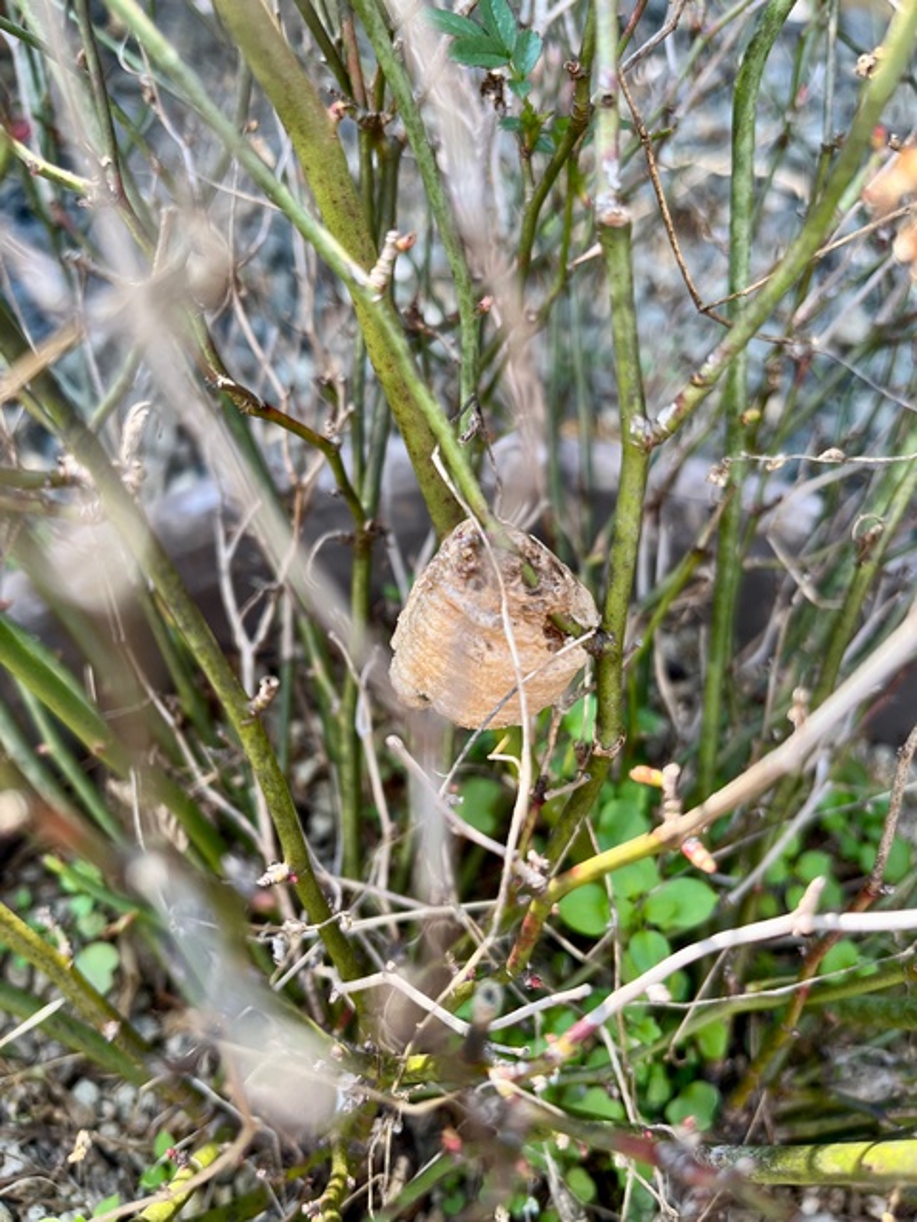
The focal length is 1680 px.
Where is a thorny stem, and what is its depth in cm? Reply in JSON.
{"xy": [562, 147], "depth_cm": 26.0}
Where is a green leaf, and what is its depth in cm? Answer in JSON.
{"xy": [681, 904], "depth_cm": 31.4}
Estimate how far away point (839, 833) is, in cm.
38.1
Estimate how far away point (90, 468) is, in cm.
25.2
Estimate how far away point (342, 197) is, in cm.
23.7
